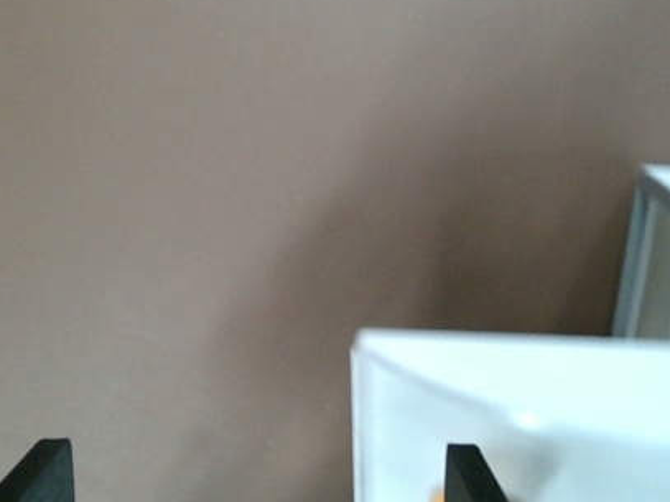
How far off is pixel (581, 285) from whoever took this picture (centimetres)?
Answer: 45.7
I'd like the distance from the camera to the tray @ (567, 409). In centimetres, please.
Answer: 22.5
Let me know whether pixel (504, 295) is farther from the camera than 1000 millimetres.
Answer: no
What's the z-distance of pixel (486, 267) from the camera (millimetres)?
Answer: 460
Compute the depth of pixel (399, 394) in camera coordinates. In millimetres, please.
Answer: 240
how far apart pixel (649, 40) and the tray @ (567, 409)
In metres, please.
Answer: 0.272
